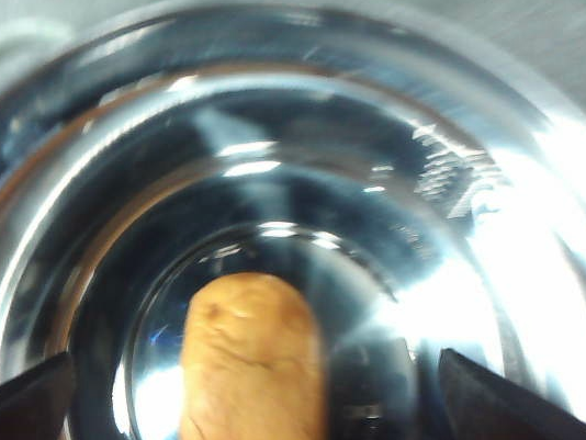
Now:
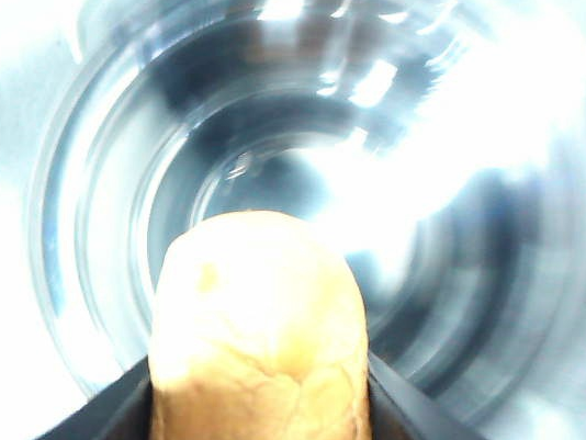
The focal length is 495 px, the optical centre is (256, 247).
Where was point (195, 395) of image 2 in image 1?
moved
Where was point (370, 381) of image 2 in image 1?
on the gripper
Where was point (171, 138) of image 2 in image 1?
[96, 241]
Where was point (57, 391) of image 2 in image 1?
out of view
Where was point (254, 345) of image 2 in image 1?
moved
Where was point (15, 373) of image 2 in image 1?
out of view
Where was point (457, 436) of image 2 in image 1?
on the gripper
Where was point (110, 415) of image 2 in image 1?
on the gripper
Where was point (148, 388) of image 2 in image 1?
on the gripper
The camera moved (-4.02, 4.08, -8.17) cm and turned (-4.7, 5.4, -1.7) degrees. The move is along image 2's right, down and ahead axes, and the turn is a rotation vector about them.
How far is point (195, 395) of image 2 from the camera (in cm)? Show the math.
In image 1: it moved, so can't triangulate
Depth by eye ≈ 9.4 cm
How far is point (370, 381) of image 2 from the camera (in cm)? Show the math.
In image 1: it moves with the camera, so can't triangulate
Depth by eye ≈ 10.6 cm
